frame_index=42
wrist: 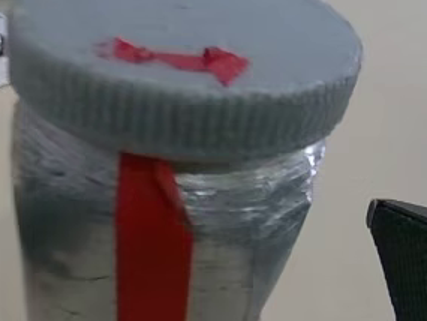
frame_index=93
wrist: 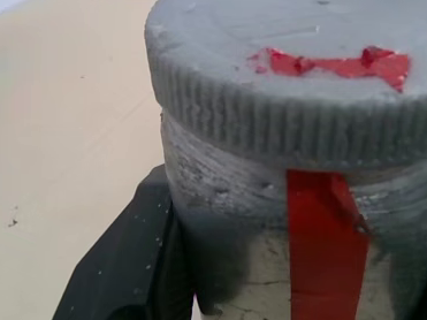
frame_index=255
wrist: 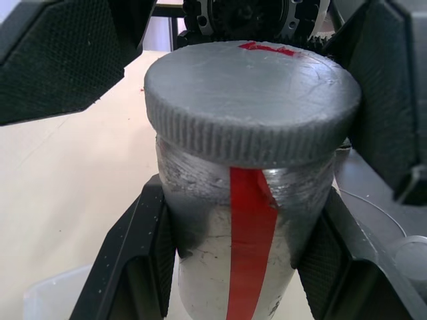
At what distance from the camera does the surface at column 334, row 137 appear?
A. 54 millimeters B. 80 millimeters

A. 54 millimeters

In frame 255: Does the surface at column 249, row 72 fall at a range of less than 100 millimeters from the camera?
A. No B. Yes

B. Yes

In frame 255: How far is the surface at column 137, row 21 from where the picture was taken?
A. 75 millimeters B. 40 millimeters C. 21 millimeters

A. 75 millimeters

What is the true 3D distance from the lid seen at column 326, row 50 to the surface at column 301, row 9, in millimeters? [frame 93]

11 millimeters.

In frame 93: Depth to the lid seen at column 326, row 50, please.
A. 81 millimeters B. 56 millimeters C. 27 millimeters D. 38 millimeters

B. 56 millimeters

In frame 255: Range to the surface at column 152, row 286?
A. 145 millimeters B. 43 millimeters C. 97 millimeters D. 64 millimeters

D. 64 millimeters

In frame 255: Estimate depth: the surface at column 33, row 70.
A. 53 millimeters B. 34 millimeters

A. 53 millimeters

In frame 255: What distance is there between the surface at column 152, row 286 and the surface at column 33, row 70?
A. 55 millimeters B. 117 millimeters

A. 55 millimeters

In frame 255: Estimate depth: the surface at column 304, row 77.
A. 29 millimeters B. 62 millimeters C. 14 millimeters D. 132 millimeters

B. 62 millimeters

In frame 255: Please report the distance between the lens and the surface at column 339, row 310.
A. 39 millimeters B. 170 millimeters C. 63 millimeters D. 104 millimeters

C. 63 millimeters

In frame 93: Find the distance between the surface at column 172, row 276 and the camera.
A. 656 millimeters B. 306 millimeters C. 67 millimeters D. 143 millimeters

C. 67 millimeters

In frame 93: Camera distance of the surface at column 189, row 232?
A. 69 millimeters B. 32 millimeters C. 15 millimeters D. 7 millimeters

A. 69 millimeters

